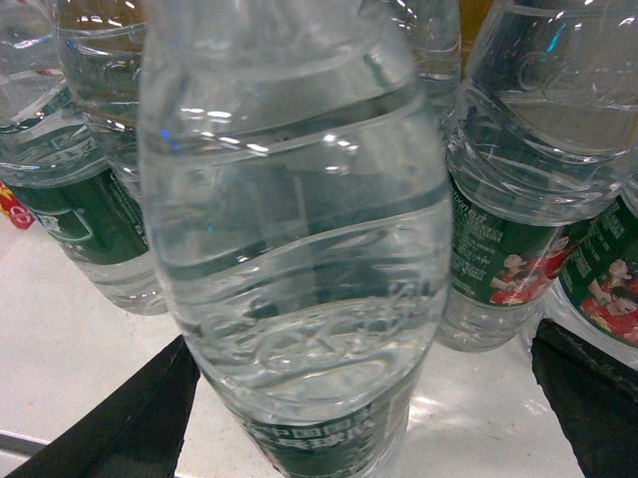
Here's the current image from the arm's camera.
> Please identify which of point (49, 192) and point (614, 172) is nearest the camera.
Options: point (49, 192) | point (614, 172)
point (614, 172)
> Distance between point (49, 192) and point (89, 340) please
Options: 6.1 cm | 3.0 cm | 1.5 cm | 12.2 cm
12.2 cm
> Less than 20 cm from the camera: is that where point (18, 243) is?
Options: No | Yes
No
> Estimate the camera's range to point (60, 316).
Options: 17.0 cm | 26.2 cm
26.2 cm
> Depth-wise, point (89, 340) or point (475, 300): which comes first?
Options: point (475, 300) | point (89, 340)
point (475, 300)
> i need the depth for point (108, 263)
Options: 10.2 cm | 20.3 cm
20.3 cm
